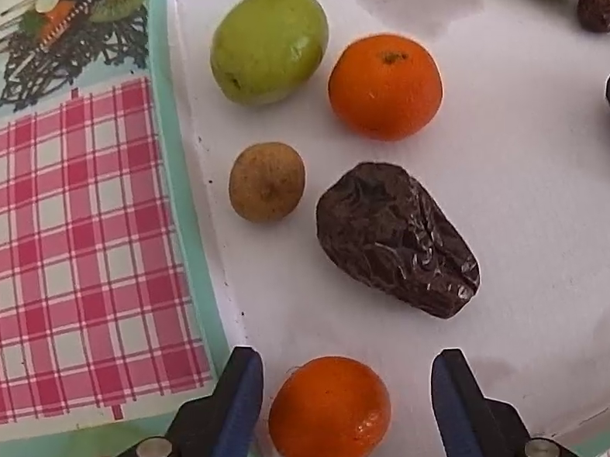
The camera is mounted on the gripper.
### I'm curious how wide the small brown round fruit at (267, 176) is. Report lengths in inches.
roughly 0.9 in

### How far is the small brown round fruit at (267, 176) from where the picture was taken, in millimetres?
144 mm or so.

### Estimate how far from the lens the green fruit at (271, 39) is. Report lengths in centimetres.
Roughly 14.5 cm.

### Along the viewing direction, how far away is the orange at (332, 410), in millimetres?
Somewhere near 119 mm.

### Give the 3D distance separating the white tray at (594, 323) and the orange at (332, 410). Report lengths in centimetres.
That's roughly 11.0 cm.

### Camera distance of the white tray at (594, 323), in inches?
The camera is 6.4 in from the white tray at (594, 323).

